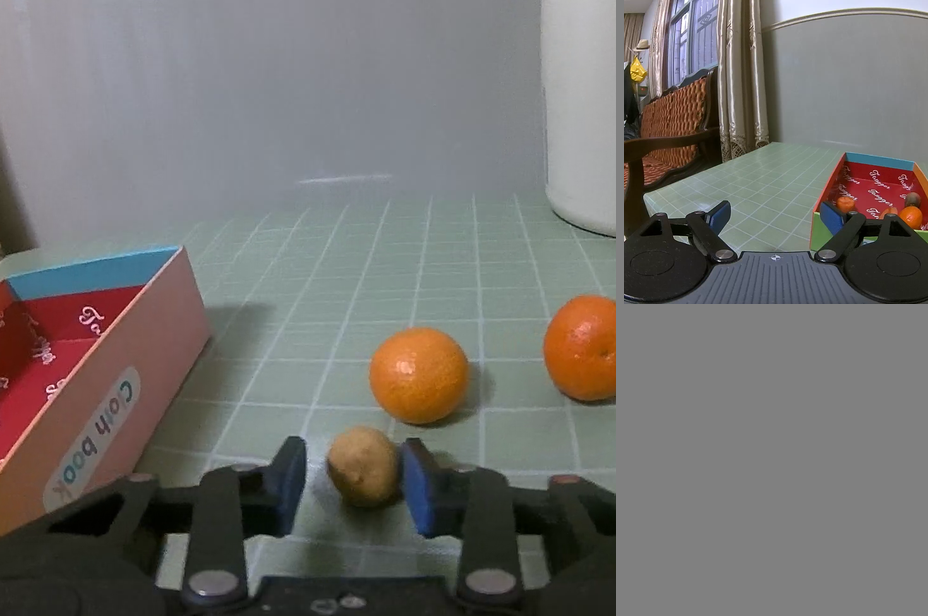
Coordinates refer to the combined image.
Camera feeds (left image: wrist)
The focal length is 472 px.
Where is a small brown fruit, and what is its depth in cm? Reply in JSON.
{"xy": [364, 474], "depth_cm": 14.6}
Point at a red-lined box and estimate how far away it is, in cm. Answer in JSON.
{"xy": [125, 375], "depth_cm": 18.4}
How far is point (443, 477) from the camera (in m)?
0.10
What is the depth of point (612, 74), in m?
0.23
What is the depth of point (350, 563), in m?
0.14
